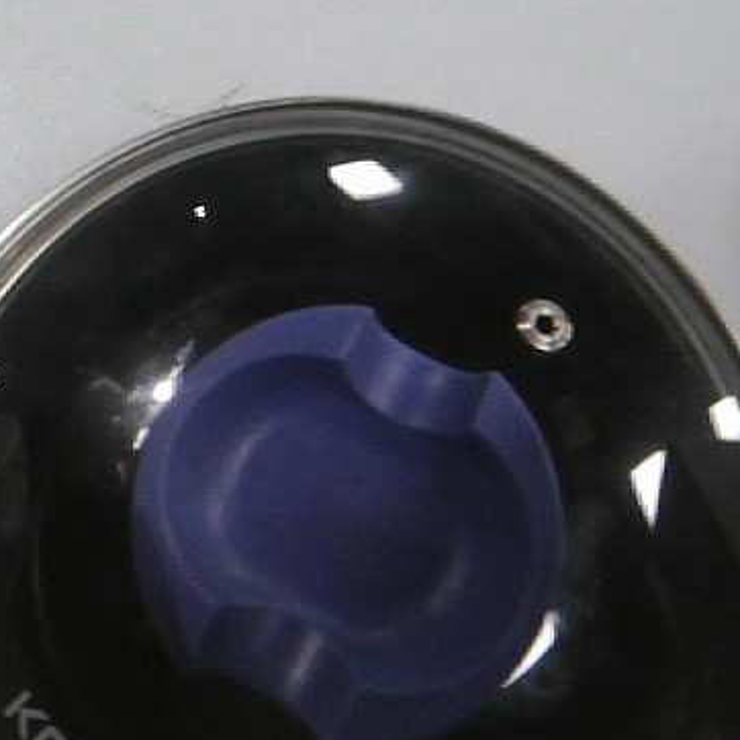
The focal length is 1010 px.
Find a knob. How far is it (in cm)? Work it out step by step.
Position in the image: (350, 536)
Endpoints: (152, 423), (537, 627)
Apparent size = sqrt((537 - 152)**2 + (627 - 423)**2) = 436 px
Real size ~ 5.8 cm
Depth = focal length * real size / apparent size = 1010 * 5.8 / 436 = 13.4 cm
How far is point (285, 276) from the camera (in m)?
0.198
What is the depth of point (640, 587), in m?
0.182
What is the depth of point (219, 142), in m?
0.202
